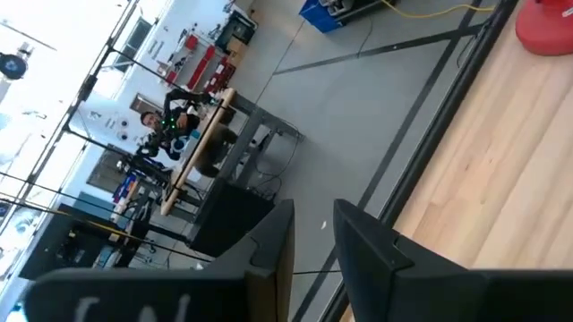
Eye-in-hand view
Measured from the camera, the farther of the spot at pixel column 222, row 248 and the spot at pixel column 388, row 112 is the spot at pixel column 222, row 248.
The photo places the spot at pixel column 271, row 53 at a depth of 5.1 m.
distance from the spot at pixel column 312, row 161 to the spot at pixel column 388, row 112 is roughly 0.8 m
